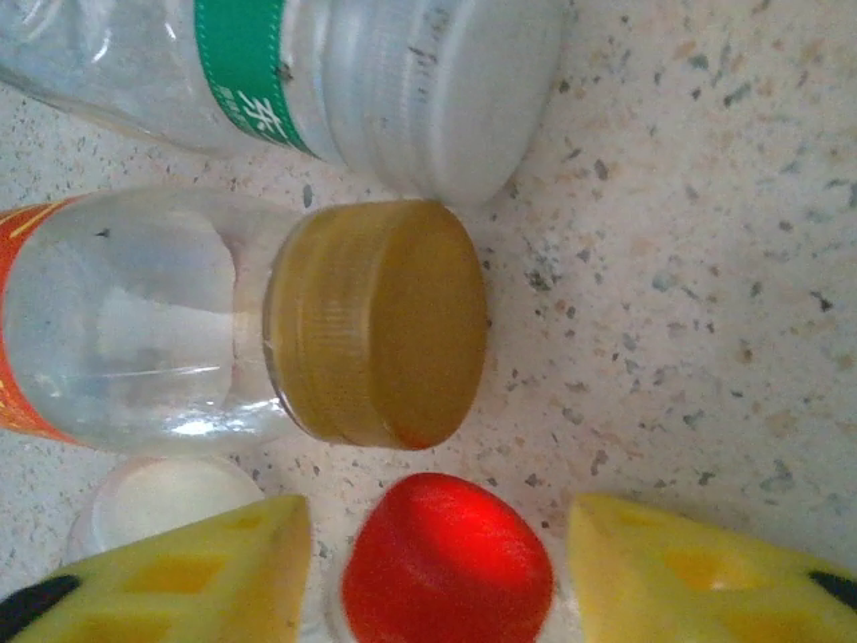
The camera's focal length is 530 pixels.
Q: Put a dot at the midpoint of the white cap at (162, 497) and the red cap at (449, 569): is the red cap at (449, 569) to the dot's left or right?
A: right
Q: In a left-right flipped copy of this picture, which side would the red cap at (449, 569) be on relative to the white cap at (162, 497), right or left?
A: left
